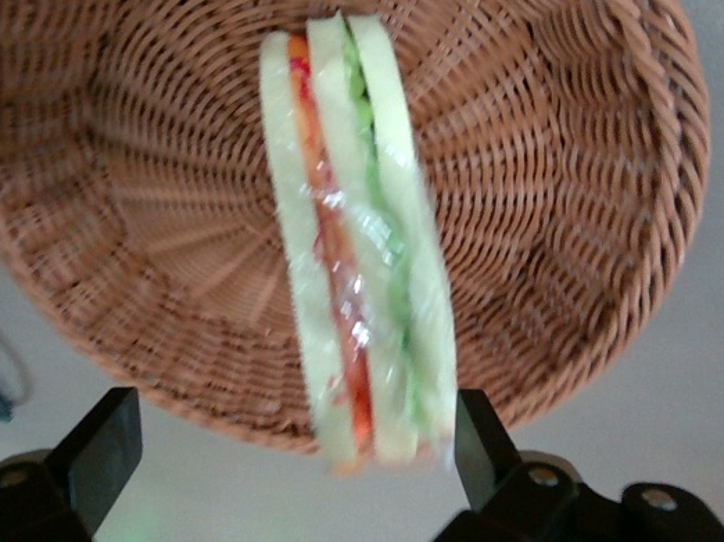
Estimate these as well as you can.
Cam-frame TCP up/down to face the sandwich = Up.
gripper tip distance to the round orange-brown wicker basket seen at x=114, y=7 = 17.2 centimeters.
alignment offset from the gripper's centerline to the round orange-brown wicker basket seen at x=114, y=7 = Left by 8.1 centimeters and up by 13.0 centimeters.
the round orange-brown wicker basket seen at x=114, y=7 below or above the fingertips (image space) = Above.
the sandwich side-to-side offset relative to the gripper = Right by 1.9 centimeters.
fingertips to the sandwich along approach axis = 1.7 centimeters.
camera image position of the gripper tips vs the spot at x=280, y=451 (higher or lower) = Higher.
